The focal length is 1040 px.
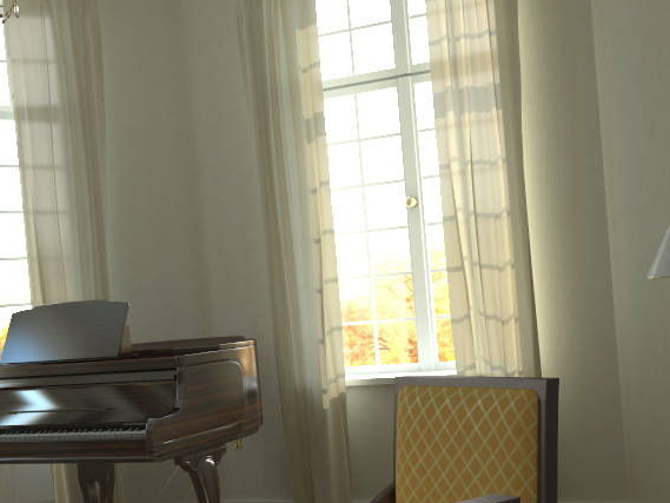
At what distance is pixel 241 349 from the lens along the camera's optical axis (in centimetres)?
500

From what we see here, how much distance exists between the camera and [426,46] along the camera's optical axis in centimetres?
651

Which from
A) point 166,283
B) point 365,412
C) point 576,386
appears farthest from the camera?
point 166,283

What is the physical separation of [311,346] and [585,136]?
78.6 inches

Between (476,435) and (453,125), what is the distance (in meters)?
3.40

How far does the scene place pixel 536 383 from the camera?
2.70 meters

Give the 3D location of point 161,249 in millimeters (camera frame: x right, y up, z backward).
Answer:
(-1114, 11, -6824)

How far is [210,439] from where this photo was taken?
4668 mm

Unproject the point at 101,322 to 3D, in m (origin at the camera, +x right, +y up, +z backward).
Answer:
(-1.09, -0.33, -4.94)

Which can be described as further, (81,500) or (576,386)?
(81,500)

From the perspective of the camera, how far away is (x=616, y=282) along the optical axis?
5.62 m

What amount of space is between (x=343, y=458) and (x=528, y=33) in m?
2.68

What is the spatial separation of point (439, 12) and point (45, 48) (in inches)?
94.2

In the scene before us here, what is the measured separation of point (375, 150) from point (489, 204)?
1130 millimetres

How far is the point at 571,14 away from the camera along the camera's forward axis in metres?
5.78

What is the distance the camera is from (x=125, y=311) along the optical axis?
193 inches

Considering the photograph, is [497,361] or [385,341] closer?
[497,361]

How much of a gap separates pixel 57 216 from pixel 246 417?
2.17 m

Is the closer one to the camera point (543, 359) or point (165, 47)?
point (543, 359)

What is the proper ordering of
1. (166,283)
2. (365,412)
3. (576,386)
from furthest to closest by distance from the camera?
(166,283)
(365,412)
(576,386)

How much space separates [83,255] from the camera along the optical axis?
21.4 feet

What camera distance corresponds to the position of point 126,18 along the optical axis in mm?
6867

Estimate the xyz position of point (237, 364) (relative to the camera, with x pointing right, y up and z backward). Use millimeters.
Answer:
(-460, -535, -4934)
